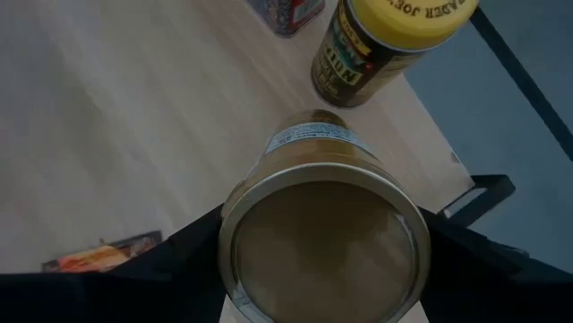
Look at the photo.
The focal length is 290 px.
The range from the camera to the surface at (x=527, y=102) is 118.9 centimeters.
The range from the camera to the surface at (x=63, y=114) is 33.4 centimeters.
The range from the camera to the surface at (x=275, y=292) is 8.2 centimeters.
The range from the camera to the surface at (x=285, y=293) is 8.2 centimeters.
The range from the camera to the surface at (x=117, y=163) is 33.5 centimeters.
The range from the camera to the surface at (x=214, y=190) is 20.0 centimeters.
